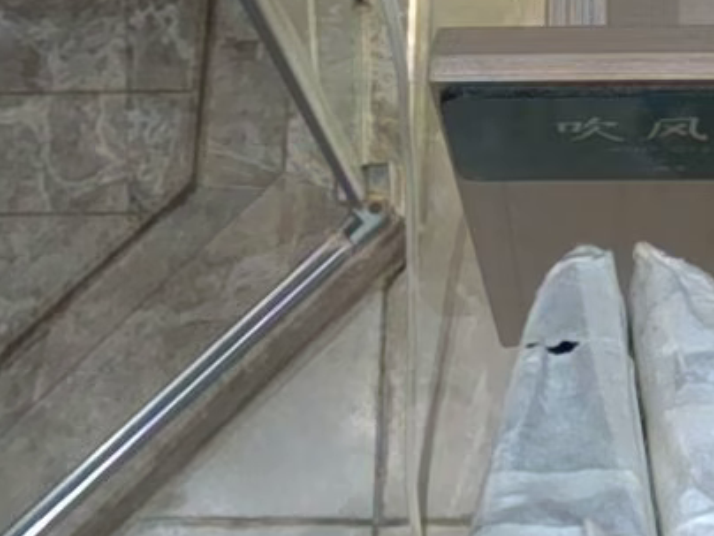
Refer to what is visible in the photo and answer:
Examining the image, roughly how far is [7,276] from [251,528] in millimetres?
199

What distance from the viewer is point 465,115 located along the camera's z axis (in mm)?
258

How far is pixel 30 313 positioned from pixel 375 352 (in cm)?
19.3

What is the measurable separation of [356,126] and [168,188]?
0.379 feet

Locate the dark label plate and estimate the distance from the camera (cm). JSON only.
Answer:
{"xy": [676, 131], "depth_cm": 25.8}

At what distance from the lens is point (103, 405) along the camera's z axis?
2.122ft

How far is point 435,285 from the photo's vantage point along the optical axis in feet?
2.19

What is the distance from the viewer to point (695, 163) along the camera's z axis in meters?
0.27

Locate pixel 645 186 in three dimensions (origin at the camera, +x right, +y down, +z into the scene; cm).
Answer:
(7.2, -2.0, 28.2)

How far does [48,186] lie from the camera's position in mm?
699

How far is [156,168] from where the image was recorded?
69.6cm

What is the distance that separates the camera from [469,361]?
0.65m

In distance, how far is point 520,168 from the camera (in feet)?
0.91

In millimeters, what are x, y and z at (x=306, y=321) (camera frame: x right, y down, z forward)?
(-27, 30, 649)
